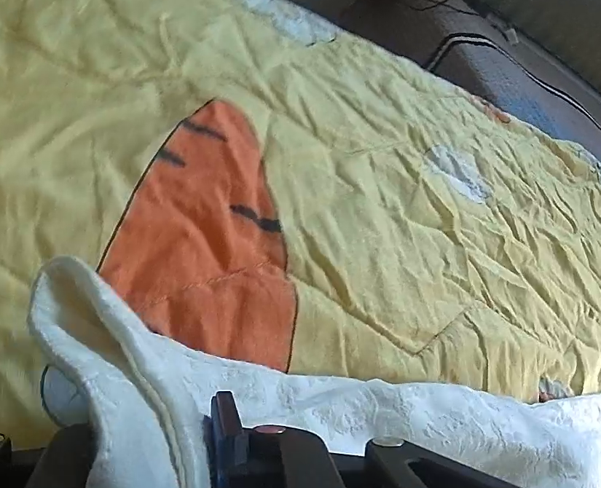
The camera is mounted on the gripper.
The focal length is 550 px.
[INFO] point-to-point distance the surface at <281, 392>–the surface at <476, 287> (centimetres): 20
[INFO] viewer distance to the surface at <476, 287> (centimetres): 34
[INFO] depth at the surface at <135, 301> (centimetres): 19
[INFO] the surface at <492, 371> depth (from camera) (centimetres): 30
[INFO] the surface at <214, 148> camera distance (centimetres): 27
